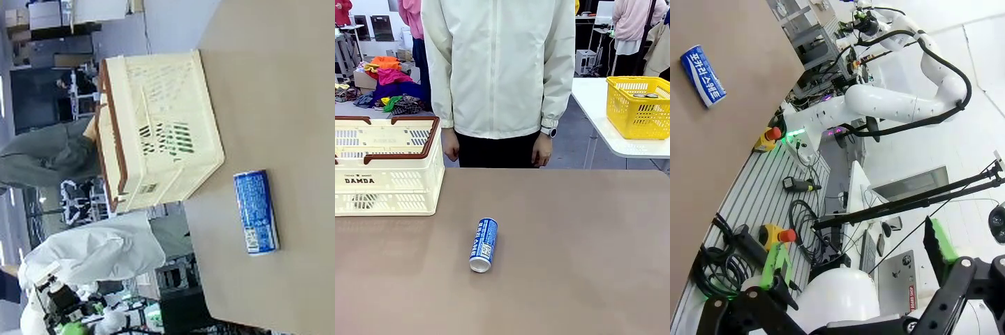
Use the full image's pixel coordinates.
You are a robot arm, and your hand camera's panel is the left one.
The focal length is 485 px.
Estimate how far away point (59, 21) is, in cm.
502.9
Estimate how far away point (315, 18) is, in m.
0.57
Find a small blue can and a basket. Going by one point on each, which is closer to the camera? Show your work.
Small blue can: pixel (255, 212), depth ~ 77.6 cm
Basket: pixel (160, 125), depth ~ 92.4 cm
Compare the depths: 77.6 < 92.4
Closer: small blue can
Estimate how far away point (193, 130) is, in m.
0.94
